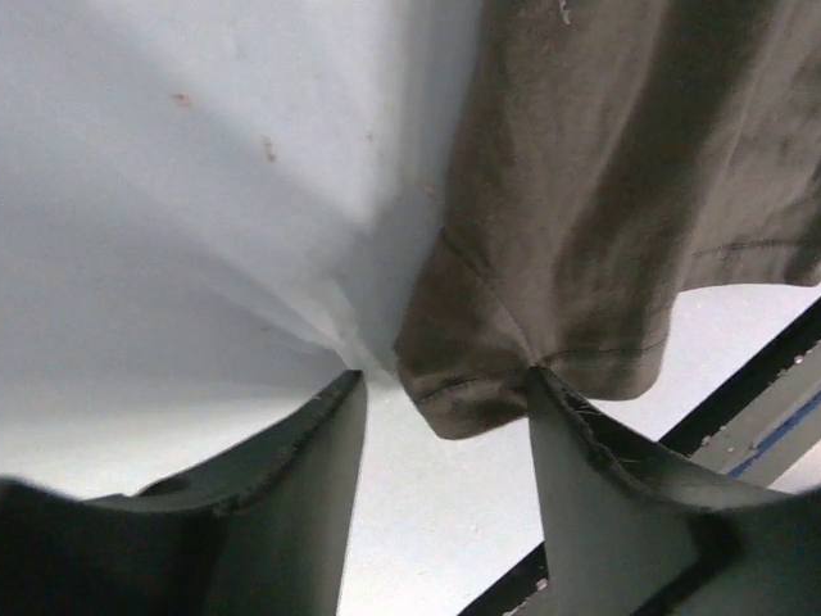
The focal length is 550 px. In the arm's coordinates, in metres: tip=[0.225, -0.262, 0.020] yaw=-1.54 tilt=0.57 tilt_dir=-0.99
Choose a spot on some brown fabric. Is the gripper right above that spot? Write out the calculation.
Brown fabric: pixel (674, 122)
Spot straight below the gripper: (439, 374)
Offset right in the image ≈ 0.071 m
Offset up in the image ≈ 0.059 m
Image right, in the arm's axes = (cos(yaw), sin(yaw)) = (cos(-1.54), sin(-1.54)) = (0.031, -1.000)
Image up, in the arm's axes = (-sin(yaw), cos(yaw)) = (1.000, 0.031)
Move = offset right × image right + offset up × image up = 0.071 × (0.031, -1.000) + 0.059 × (1.000, 0.031) = (0.061, -0.069) m
Target = tip + move = (0.225, -0.262) + (0.061, -0.069) = (0.286, -0.331) m
Length of the move = √(0.061² + (-0.069)²) = 0.092 m
Lined up (within 0.02 m)? 0.092 ≥ 0.02, so no
